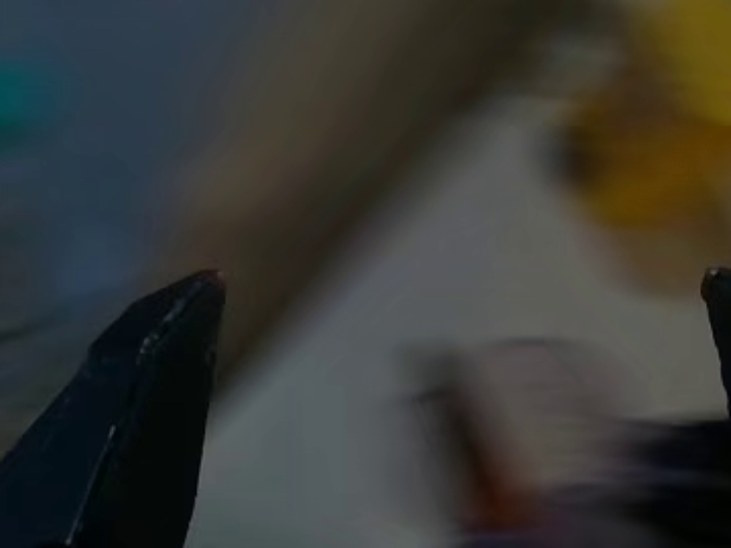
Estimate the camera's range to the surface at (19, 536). The surface at (19, 536) sits about 6.8 cm away.
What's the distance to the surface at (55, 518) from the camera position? Somewhere near 6.9 cm.
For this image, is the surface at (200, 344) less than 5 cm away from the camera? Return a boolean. False
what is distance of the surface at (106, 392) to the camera It's roughly 8.0 cm from the lens.
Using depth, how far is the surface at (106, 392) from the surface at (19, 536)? Roughly 1.6 cm.
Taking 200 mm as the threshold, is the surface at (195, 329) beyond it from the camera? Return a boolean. False
